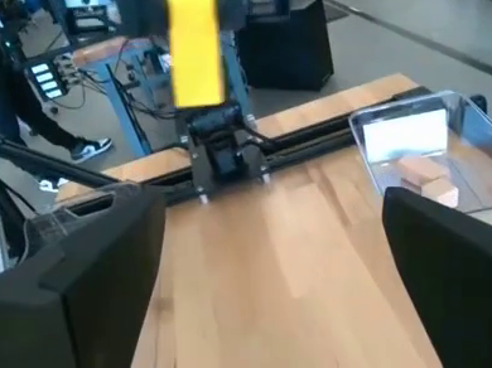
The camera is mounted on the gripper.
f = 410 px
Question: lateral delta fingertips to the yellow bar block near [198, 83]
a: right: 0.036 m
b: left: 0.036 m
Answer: b

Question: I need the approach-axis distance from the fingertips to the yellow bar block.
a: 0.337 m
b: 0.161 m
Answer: b

